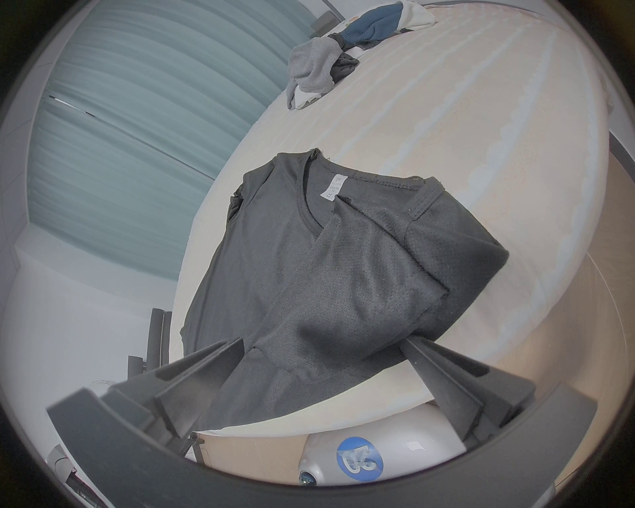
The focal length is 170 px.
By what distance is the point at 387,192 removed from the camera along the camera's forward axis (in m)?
0.130

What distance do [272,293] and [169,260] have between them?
2.433 meters

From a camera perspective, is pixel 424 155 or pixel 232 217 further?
pixel 232 217

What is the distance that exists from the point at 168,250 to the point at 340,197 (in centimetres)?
238.2

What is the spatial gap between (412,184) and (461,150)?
5.3 cm

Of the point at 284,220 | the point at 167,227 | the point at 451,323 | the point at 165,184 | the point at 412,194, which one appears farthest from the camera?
the point at 167,227

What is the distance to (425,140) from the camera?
0.121 m

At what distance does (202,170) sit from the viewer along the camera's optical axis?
1.278m

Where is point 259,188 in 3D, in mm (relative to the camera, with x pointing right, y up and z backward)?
(-113, 130, -316)

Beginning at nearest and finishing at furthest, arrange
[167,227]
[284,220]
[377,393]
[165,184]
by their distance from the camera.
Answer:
[377,393], [284,220], [165,184], [167,227]

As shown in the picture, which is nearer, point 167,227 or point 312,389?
point 312,389

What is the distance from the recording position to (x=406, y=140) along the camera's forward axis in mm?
135

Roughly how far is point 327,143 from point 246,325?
0.270m

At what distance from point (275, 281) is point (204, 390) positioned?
134mm

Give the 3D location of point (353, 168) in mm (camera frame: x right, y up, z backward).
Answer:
(39, 91, -170)

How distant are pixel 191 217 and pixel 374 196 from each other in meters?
1.976

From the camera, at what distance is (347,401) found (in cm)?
10.0

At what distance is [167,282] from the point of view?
6.359 ft

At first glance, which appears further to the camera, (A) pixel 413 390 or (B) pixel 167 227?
(B) pixel 167 227

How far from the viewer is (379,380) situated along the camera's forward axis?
0.303ft

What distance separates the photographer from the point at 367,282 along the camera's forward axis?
10.4cm

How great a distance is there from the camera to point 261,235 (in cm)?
24.4

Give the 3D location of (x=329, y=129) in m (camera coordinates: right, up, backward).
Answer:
(0.021, 0.194, -0.232)
